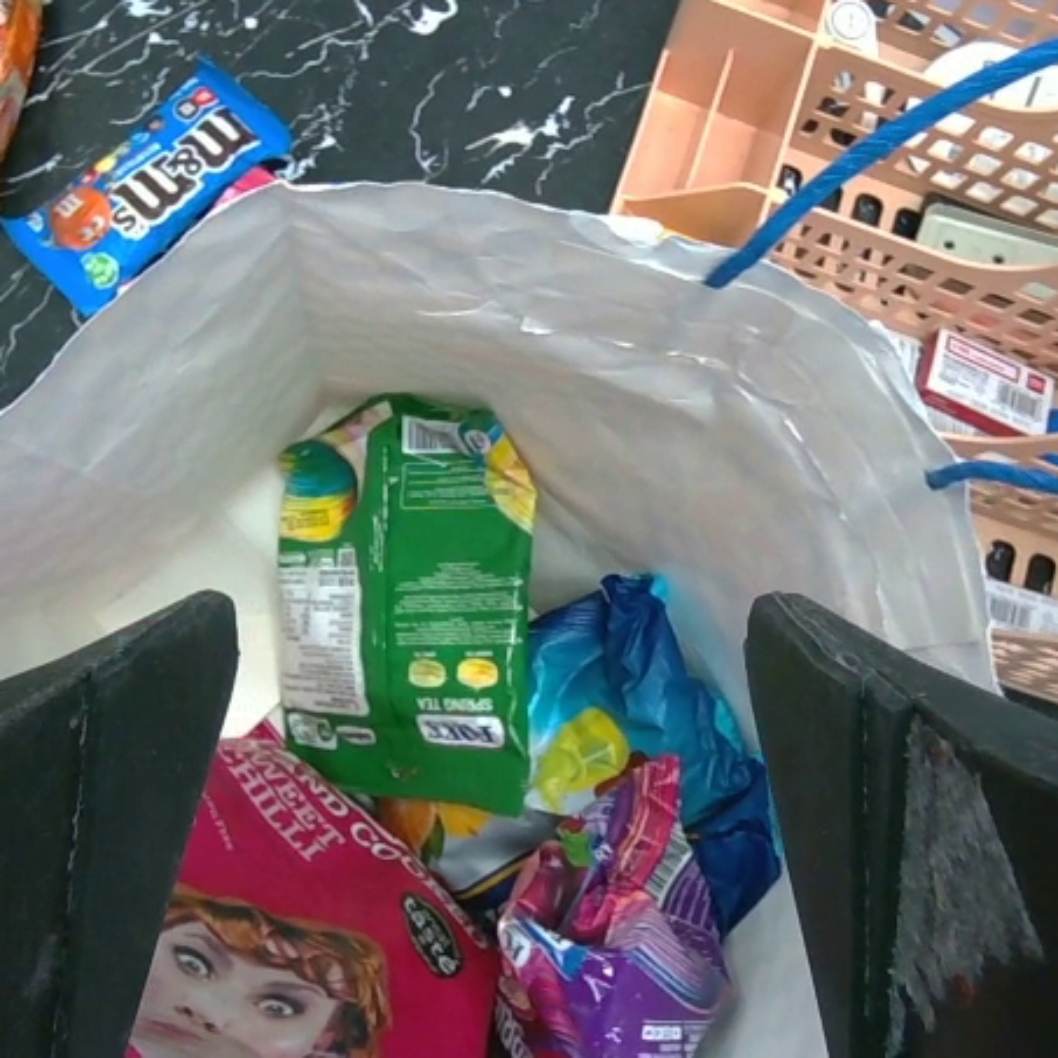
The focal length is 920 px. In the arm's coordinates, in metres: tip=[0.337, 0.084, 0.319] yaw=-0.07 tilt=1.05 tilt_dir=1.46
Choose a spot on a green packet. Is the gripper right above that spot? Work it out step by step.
Green packet: at (409, 503)
Going straight down, the gripper lands at: (464, 642)
Gap right in the image ≈ -0.023 m
Gap up in the image ≈ 0.059 m
Image right, in the arm's axes = (cos(yaw), sin(yaw)) = (cos(-0.07), sin(-0.07)) = (0.998, -0.070)
Image up, in the arm's axes = (-sin(yaw), cos(yaw)) = (0.070, 0.998)
Move = gap right * image right + gap up * image up = -0.023 * (0.998, -0.070) + 0.059 * (0.070, 0.998) = (-0.019, 0.060) m
Target = tip + move = (0.337, 0.084) + (-0.019, 0.060) = (0.318, 0.144) m
Distance to move = sqrt((-0.019)^2 + 0.060^2) = 0.063 m
Lined up (within 0.02 m)? 0.063 >= 0.02, so no
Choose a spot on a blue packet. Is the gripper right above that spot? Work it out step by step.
Blue packet: at (138, 199)
Going straight down, the gripper lands at: (464, 642)
Gap right in the image ≈ -0.157 m
Gap up in the image ≈ 0.209 m
Image right, in the arm's axes = (cos(yaw), sin(yaw)) = (cos(-0.07), sin(-0.07)) = (0.998, -0.070)
Image up, in the arm's axes = (-sin(yaw), cos(yaw)) = (0.070, 0.998)
Move = gap right * image right + gap up * image up = -0.157 * (0.998, -0.070) + 0.209 * (0.070, 0.998) = (-0.142, 0.220) m
Target = tip + move = (0.337, 0.084) + (-0.142, 0.220) = (0.195, 0.304) m
Distance to move = sqrt((-0.142)^2 + 0.220^2) = 0.262 m
Lined up (within 0.02 m)? 0.262 >= 0.02, so no
